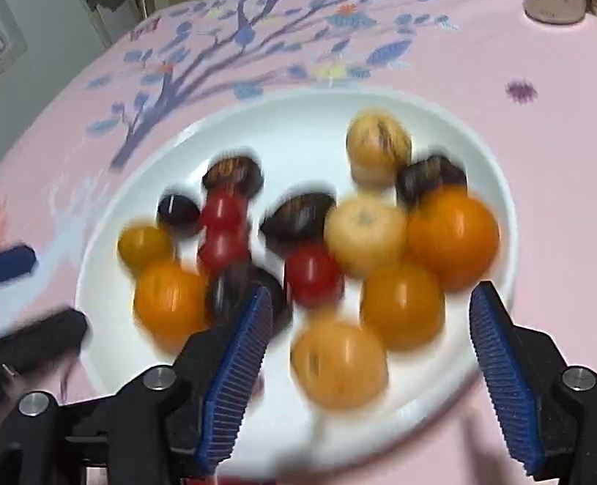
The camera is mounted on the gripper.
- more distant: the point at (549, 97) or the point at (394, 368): the point at (549, 97)
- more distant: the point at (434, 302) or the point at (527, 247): the point at (527, 247)
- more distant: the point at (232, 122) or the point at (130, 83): the point at (130, 83)
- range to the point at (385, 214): 22.1 centimeters
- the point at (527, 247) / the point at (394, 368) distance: 10.1 centimeters
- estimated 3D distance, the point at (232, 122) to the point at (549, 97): 24.4 centimeters
